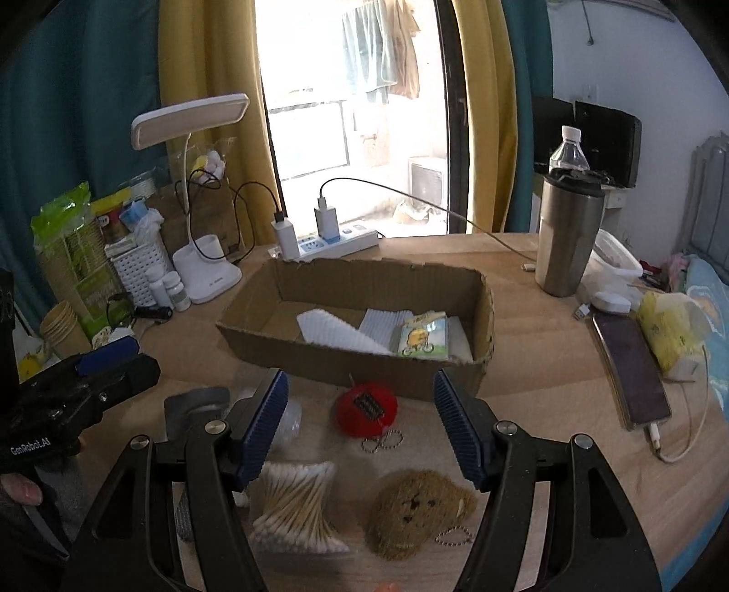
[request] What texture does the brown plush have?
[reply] It looks fuzzy and furry.
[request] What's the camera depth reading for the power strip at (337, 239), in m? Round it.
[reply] 0.47
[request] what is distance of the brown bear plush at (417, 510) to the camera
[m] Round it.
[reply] 0.14
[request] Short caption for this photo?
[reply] Robot gripper over a cluttered desk
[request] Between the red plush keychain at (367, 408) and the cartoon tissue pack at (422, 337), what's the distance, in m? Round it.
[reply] 0.09
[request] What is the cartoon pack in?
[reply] An open cardboard box
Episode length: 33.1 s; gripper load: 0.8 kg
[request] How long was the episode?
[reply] The episode was 33.1 s long.
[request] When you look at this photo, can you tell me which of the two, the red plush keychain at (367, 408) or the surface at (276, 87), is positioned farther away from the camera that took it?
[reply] surface at (276, 87)
